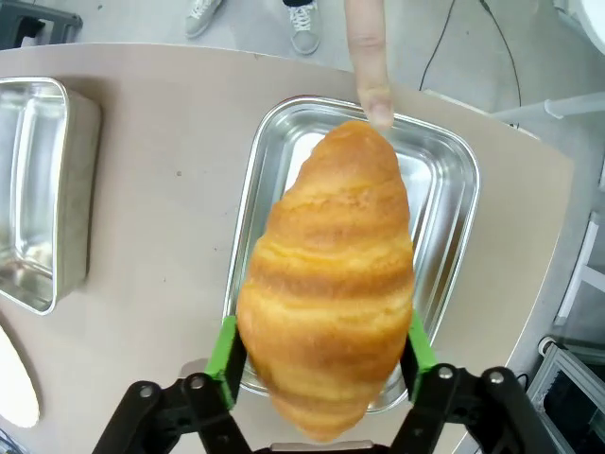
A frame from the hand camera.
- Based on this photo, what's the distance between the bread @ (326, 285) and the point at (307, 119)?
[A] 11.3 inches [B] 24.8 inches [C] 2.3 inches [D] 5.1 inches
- [D]
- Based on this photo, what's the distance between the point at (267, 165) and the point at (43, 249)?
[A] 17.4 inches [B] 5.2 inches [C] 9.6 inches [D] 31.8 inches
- [C]
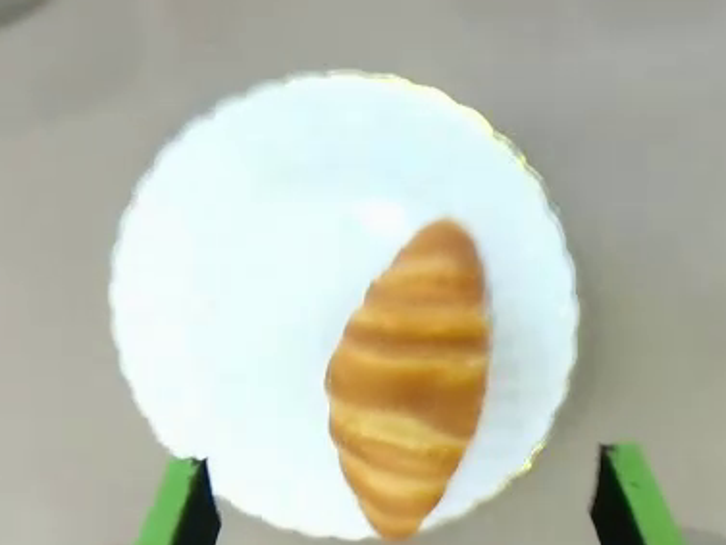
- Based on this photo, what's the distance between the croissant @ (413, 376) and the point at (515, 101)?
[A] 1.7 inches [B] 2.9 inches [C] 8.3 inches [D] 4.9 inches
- [D]
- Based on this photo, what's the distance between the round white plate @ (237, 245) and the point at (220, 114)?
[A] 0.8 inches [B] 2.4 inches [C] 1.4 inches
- [B]
